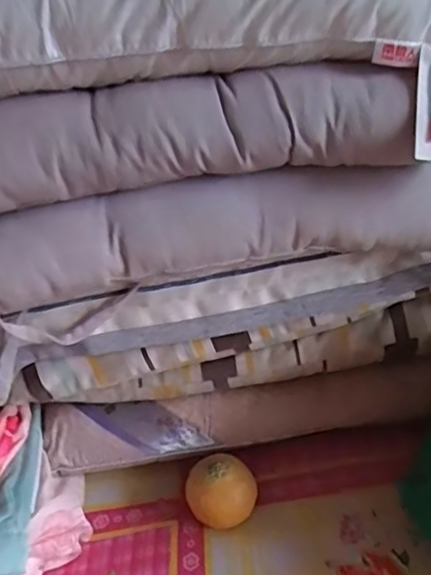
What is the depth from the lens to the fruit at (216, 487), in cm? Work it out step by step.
Opposite edges: (221, 453), (221, 530)
True span parallel to the image plane ≈ 7.5 cm
Apparent span = 530 - 453 = 77 px
Focal length ≈ 570 px
Depth = focal length × true span / apparent span = 570 × 7.5 / 77 = 55.5 cm
